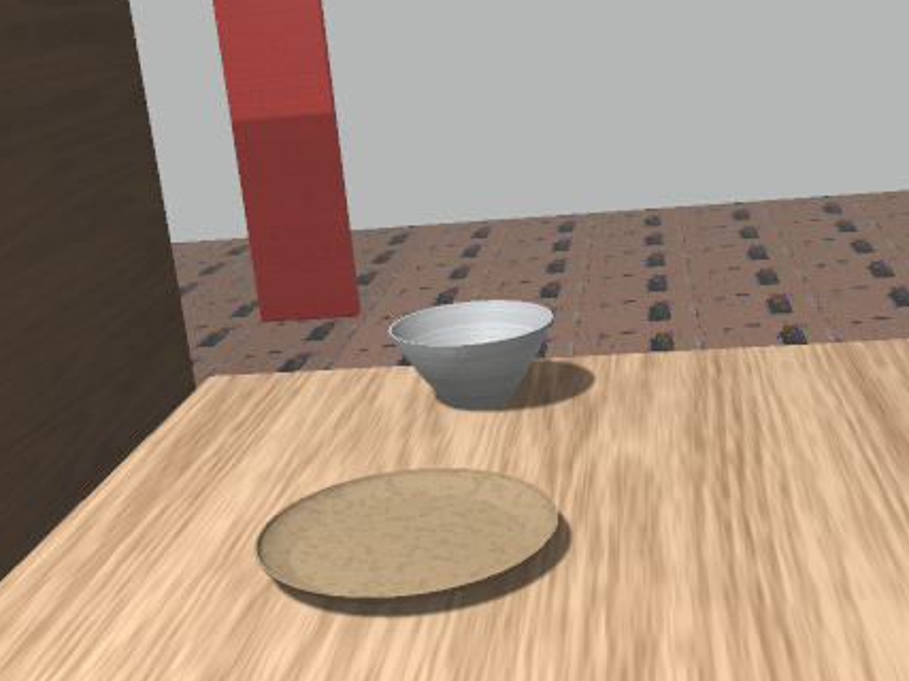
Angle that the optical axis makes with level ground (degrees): 16°
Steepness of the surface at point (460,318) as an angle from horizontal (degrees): 63°
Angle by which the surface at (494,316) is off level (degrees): 63°
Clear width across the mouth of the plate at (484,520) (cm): 14 cm
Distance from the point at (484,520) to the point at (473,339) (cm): 23 cm
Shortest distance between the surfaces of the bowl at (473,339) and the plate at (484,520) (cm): 10 cm
